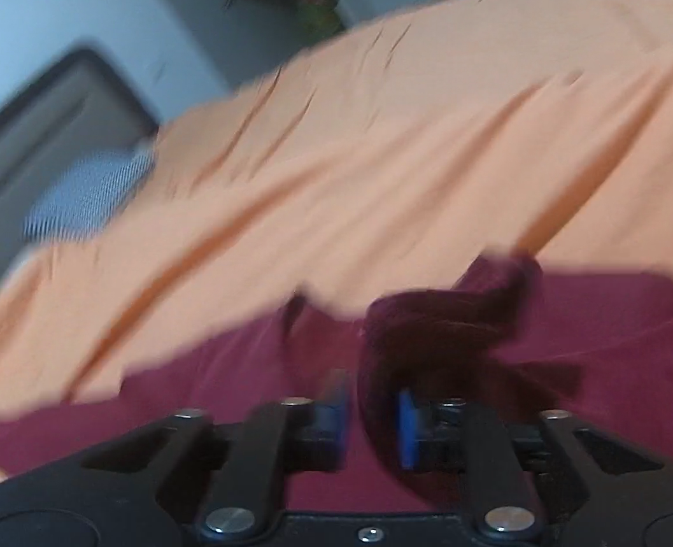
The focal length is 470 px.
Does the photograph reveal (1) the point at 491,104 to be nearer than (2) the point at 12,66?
Yes

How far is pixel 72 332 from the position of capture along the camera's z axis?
25.43 inches

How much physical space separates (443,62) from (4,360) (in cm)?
103.2

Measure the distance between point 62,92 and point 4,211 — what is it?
0.552 meters

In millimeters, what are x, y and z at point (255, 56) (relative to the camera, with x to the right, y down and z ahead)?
(-514, -1321, 2703)

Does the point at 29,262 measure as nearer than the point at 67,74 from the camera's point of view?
Yes

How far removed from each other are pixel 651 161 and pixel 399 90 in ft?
2.271

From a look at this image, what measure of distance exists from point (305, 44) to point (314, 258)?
9.565 feet

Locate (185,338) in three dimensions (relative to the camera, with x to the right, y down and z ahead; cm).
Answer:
(-15.4, 6.6, 46.9)

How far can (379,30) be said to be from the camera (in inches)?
49.96

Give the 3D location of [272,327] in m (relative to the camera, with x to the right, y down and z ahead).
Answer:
(-0.053, 0.045, 0.398)

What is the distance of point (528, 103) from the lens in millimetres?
404

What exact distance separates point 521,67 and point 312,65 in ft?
2.631

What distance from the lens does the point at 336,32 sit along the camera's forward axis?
268.4cm

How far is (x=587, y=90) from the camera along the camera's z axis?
364 mm

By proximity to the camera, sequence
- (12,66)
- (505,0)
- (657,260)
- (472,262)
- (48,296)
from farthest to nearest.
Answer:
(12,66) → (505,0) → (48,296) → (472,262) → (657,260)

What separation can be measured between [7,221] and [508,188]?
174.6 cm

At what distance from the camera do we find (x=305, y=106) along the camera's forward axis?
3.732ft

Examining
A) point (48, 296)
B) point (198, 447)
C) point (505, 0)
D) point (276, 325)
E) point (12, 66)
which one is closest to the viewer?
point (198, 447)

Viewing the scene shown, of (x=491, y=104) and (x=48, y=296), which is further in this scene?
(x=48, y=296)

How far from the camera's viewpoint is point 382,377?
0.425 feet

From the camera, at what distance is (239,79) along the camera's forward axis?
103.07 inches

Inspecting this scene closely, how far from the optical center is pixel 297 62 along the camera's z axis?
1.486 m
